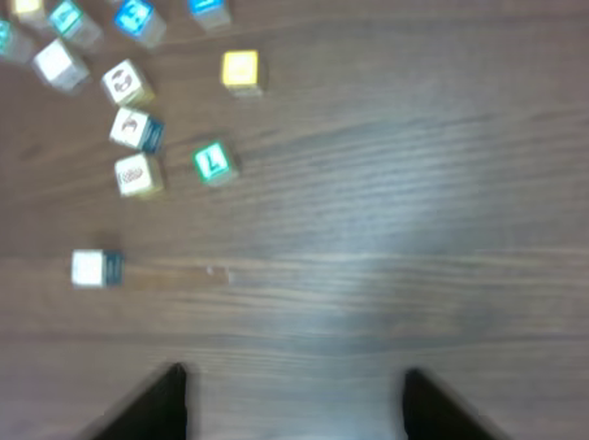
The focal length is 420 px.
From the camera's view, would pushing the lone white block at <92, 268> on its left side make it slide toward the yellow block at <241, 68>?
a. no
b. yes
b

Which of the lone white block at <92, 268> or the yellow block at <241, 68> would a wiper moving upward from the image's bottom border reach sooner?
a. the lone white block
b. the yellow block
a

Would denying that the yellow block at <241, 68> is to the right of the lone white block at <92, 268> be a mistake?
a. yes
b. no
a

